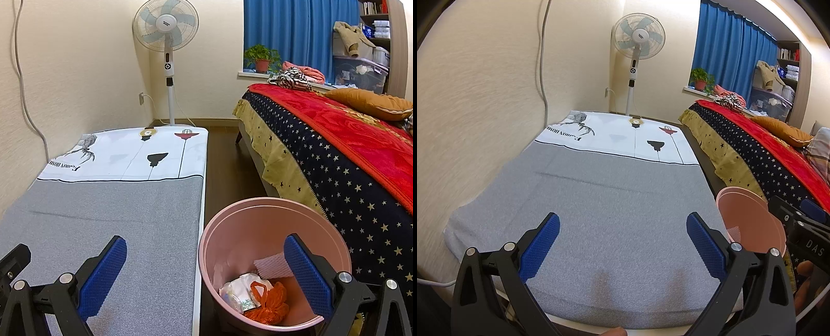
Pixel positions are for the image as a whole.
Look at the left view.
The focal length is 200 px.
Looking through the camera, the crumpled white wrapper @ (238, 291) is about 14.6 inches away.
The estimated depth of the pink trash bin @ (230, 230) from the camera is 13.7 inches.
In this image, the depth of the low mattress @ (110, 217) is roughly 12.1 inches.
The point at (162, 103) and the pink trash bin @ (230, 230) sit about 59.0 inches from each other.
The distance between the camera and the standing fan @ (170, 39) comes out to 44.6 inches.
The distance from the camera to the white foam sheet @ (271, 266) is 15.5 inches.
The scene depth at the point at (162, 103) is 63.4 inches.
